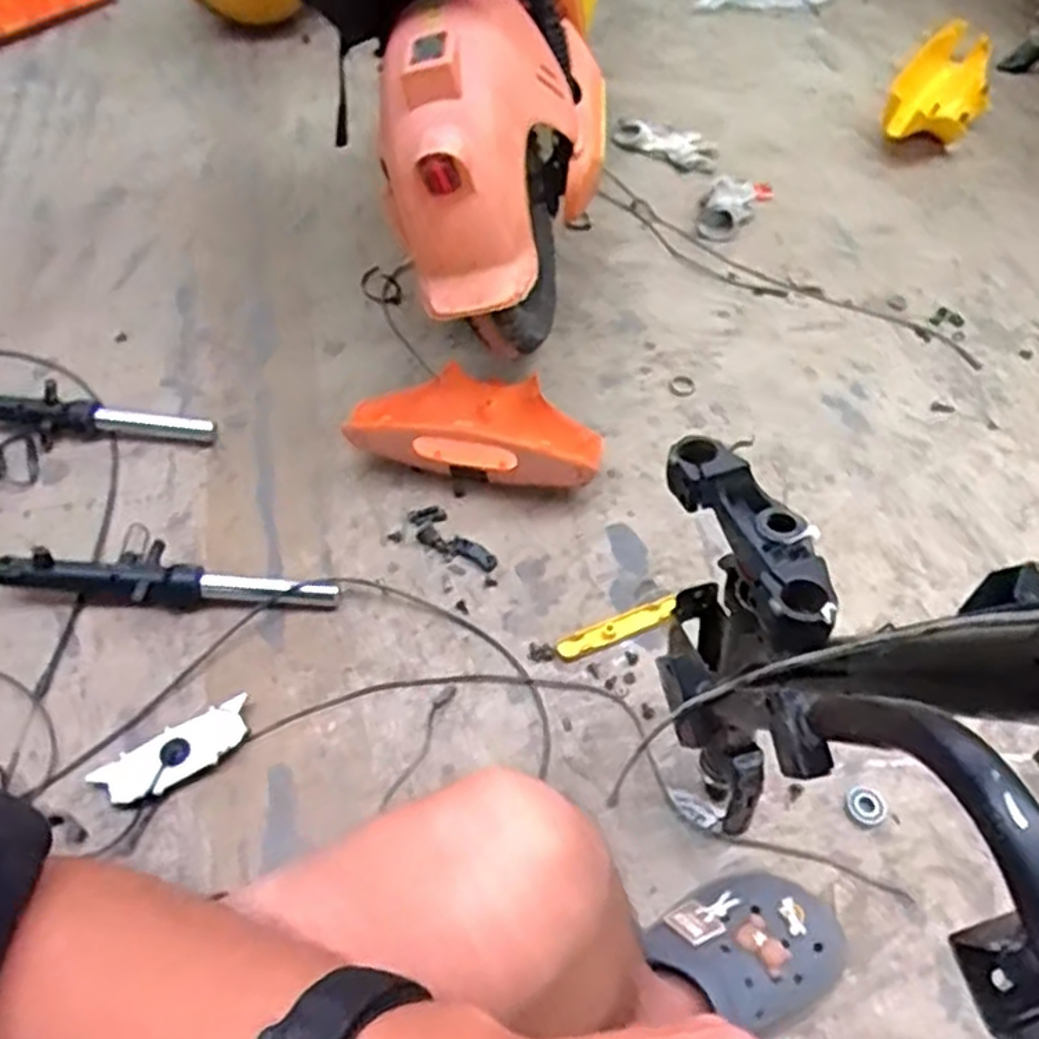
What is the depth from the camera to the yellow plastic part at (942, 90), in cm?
142.8
